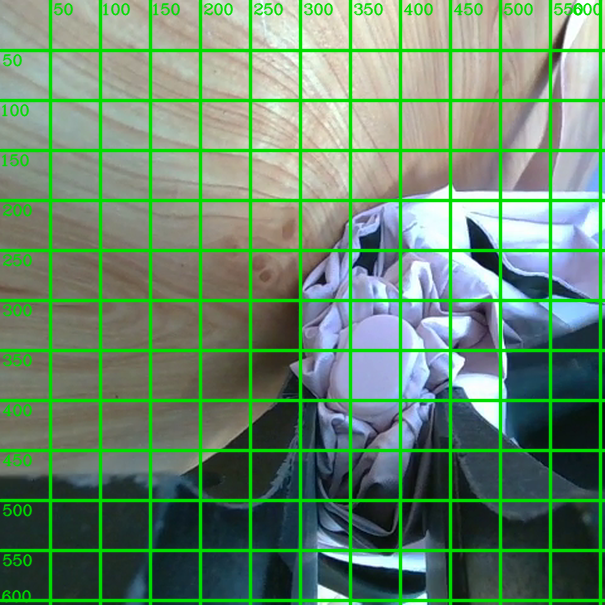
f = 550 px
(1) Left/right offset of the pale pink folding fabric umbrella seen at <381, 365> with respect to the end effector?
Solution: 0.001 meters right
